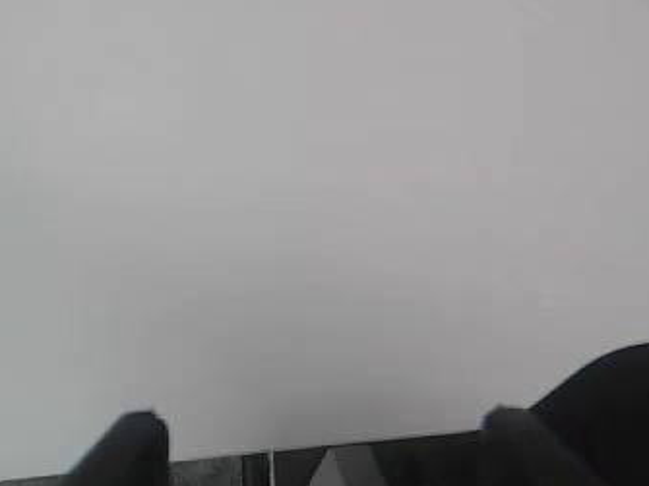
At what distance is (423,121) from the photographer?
1.038ft

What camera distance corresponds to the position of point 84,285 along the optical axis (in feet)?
1.010

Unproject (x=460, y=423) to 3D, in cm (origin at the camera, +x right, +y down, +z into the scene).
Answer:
(4.6, 6.1, 32.6)

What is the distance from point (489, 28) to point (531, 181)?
0.174 ft

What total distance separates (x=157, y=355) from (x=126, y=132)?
73 mm

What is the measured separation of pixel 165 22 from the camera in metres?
0.304

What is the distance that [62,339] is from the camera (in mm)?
309

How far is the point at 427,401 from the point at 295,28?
5.21 inches

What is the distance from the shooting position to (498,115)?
0.319 metres

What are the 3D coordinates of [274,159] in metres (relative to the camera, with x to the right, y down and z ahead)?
(-0.017, -0.027, 0.312)

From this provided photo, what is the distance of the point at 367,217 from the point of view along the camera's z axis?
31.7 centimetres

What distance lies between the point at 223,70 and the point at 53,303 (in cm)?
9.3

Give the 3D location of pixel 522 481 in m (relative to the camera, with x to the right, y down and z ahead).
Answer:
(0.020, 0.025, 0.100)

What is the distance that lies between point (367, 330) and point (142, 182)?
0.292 ft

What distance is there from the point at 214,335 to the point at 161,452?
20.4 cm

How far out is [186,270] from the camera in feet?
1.021

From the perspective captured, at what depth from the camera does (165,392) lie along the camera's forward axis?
0.314 metres

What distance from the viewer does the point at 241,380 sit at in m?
0.316
